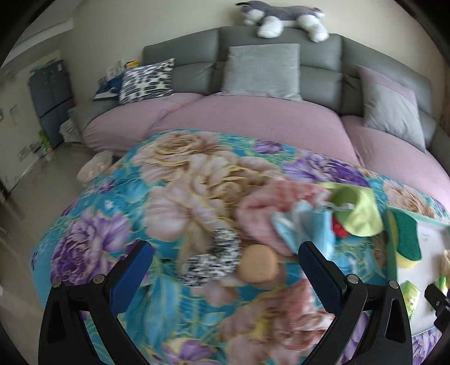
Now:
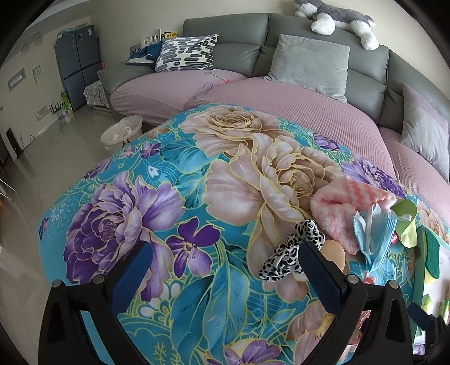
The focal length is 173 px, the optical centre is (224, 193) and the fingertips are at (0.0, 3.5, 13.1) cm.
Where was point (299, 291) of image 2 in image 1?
[228, 296]
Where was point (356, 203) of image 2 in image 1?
[279, 204]
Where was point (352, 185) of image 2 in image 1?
[277, 186]
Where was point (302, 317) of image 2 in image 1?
[234, 320]
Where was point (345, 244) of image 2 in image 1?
[276, 246]
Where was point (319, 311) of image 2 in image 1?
[253, 315]
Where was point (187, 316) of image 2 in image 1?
[133, 318]
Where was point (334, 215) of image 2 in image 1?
[257, 219]
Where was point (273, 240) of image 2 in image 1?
[202, 250]
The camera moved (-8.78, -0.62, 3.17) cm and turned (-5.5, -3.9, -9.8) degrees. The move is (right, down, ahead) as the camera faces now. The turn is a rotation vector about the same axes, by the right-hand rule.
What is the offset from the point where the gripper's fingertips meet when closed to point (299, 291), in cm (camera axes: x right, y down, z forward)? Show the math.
In image 1: (228, 296)
Lens distortion: too large to triangulate
Depth ~ 15.9 cm
Right of the camera ~ 8.6 cm
Down from the camera ~ 11.2 cm
Offset = (right, down, depth) - fingertips = (8.6, 11.2, 15.9) - (0.0, 3.5, 13.1) = (8.6, 7.7, 2.8) cm
Between the fingers? no
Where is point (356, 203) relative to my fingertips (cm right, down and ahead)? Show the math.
In image 1: (279, 204)
Lens distortion: too large to triangulate
Depth ~ 17.4 cm
Right of the camera ~ 17.0 cm
Down from the camera ~ 1.4 cm
Offset = (right, down, depth) - fingertips = (17.0, 1.4, 17.4) - (0.0, 3.5, 13.1) = (17.0, -2.1, 4.3) cm
Between the fingers? no
